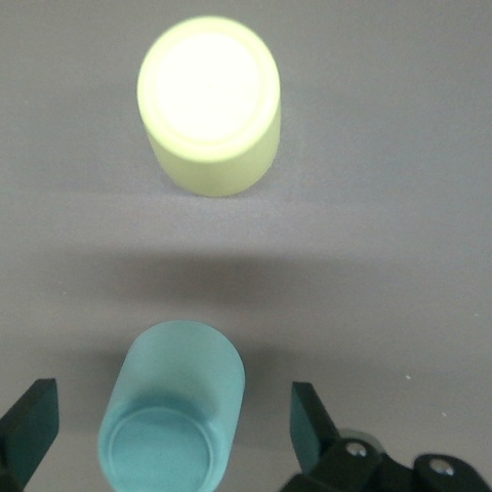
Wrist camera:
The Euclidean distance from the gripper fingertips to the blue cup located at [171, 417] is 1.1 centimeters.
